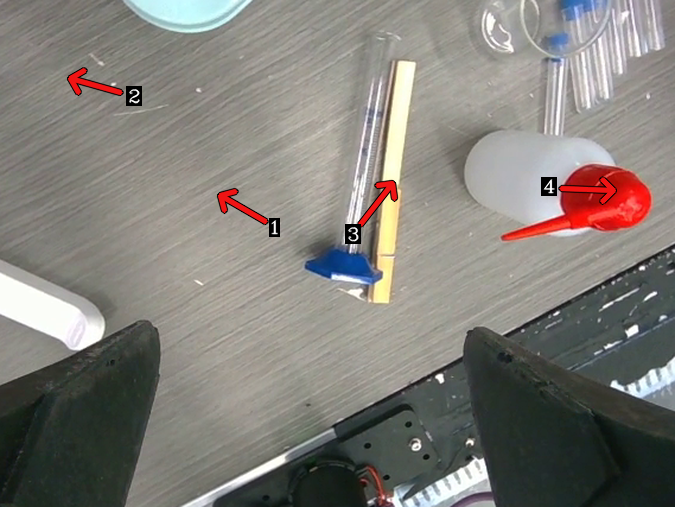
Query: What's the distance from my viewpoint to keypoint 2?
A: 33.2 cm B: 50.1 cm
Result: A: 33.2 cm
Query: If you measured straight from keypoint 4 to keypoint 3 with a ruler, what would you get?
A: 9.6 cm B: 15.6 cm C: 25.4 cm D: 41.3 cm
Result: B: 15.6 cm
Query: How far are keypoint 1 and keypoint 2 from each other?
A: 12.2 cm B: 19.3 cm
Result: A: 12.2 cm
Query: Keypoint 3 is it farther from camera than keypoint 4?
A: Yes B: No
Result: A: Yes
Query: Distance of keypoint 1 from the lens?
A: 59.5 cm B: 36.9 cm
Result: B: 36.9 cm
